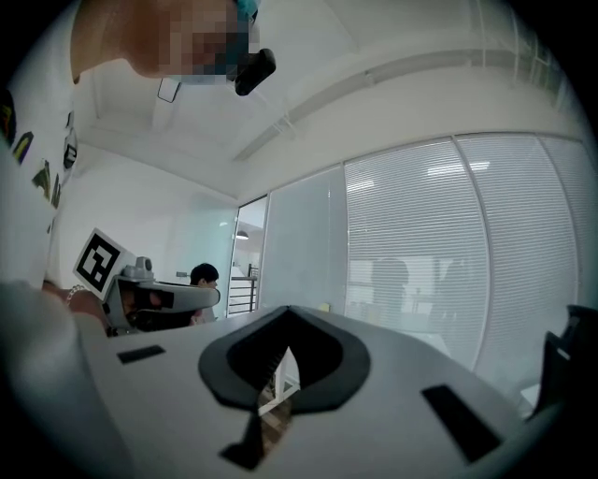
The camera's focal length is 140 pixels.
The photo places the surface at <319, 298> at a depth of 1.19 m.
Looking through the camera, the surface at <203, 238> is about 2.02 m away.
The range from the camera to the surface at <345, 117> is 1.40 m.
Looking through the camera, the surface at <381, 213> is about 1.03 m away.
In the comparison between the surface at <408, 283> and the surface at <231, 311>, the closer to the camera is the surface at <408, 283>.
